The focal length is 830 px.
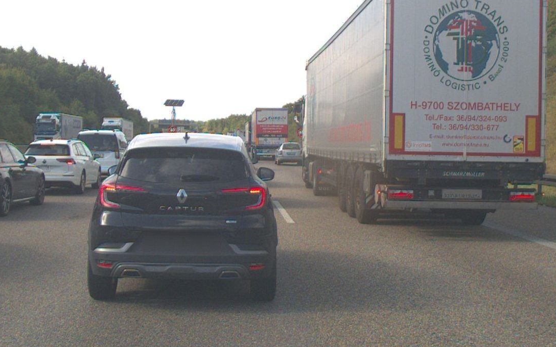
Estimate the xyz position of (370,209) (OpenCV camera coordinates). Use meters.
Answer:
(1.70, 0.64, 15.33)

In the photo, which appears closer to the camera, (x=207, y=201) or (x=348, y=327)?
(x=348, y=327)

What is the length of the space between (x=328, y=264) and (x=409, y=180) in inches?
148

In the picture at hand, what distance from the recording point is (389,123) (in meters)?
12.8

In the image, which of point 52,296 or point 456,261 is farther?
point 456,261

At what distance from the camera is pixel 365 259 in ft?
35.3

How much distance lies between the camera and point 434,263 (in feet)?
34.9

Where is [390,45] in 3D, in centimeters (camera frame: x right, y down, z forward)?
(172, -188, 1267)

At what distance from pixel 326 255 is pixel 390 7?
3990mm

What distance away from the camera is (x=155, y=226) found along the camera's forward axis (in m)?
7.21

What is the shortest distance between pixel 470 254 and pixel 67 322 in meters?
6.53

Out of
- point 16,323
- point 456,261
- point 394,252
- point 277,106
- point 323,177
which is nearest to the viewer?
point 16,323

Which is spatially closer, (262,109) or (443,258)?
(443,258)

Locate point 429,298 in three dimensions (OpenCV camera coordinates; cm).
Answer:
(150, 118, 828)

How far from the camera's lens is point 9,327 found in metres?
6.71

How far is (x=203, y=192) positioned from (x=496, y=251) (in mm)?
6117

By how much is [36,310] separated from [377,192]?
8.22m

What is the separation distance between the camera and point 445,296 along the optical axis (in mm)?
8434

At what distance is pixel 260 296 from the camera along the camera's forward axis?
759 centimetres

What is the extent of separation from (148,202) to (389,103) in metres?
6.37

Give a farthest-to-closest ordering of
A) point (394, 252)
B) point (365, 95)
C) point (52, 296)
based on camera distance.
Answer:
point (365, 95)
point (394, 252)
point (52, 296)

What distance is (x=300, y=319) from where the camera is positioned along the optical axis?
283 inches

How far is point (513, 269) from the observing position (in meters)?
10.2
